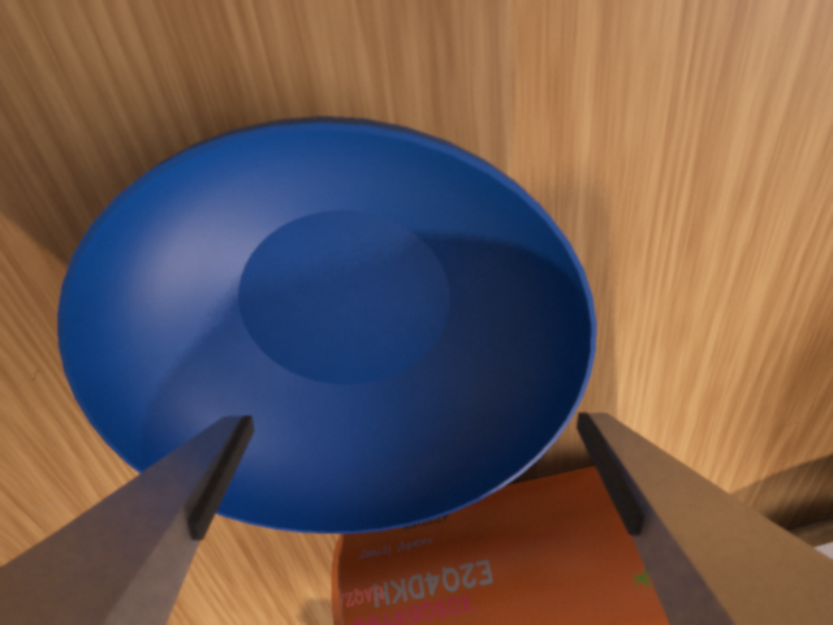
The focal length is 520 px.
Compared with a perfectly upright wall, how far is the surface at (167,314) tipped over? 55 deg.
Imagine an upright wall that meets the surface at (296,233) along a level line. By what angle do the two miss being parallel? 90 deg.
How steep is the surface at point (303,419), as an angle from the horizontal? 33 deg.
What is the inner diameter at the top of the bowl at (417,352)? 129mm.
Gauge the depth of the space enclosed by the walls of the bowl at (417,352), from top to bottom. 36mm.
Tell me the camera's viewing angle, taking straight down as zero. 35 deg.
